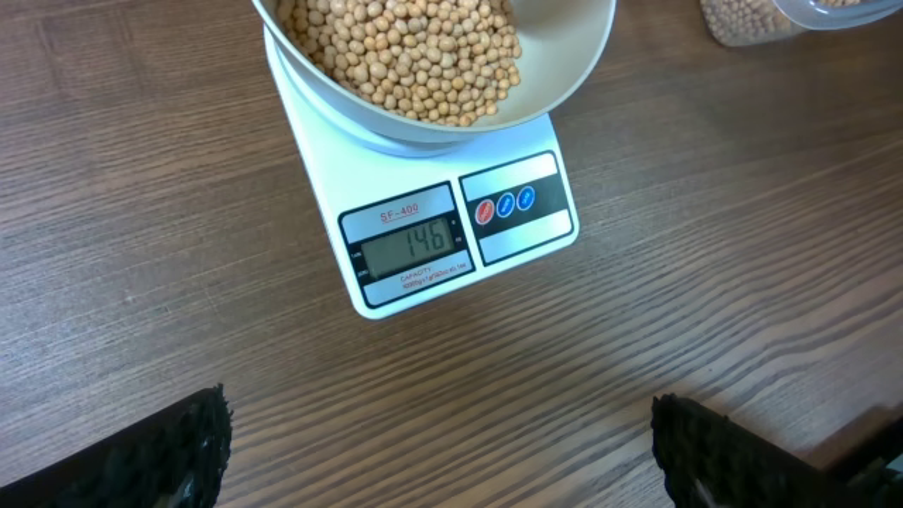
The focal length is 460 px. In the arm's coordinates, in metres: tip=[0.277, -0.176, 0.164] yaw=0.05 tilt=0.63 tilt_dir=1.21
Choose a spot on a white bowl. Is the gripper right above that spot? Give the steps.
White bowl: pixel (562, 26)
Where the gripper would land: (366, 345)
Offset right in the picture ≈ 0.086 m
Offset up in the picture ≈ 0.166 m
Picture right, in the arm's axes = (cos(yaw), sin(yaw)) = (cos(0.05), sin(0.05)) = (0.999, 0.050)
Picture up, in the arm's axes = (-sin(yaw), cos(yaw)) = (-0.050, 0.999)
Move = offset right × picture right + offset up × picture up = 0.086 × (0.999, 0.050) + 0.166 × (-0.050, 0.999) = (0.078, 0.170) m
Goal = tip + move = (0.277, -0.176) + (0.078, 0.170) = (0.355, -0.006) m
Distance to move = √(0.078² + 0.170²) = 0.187 m
Lined up (within 0.02 m)? 0.187 ≥ 0.02, so no
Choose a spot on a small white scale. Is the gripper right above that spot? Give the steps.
Small white scale: pixel (443, 218)
Where the gripper would land: (366, 345)
Offset right in the picture ≈ 0.040 m
Offset up in the picture ≈ 0.073 m
Picture right, in the arm's axes = (cos(yaw), sin(yaw)) = (cos(0.05), sin(0.05)) = (0.999, 0.050)
Picture up, in the arm's axes = (-sin(yaw), cos(yaw)) = (-0.050, 0.999)
Move = offset right × picture right + offset up × picture up = 0.040 × (0.999, 0.050) + 0.073 × (-0.050, 0.999) = (0.036, 0.075) m
Goal = tip + move = (0.277, -0.176) + (0.036, 0.075) = (0.313, -0.101) m
Distance to move = √(0.036² + 0.075²) = 0.083 m
Lined up (within 0.02 m)? 0.083 ≥ 0.02, so no
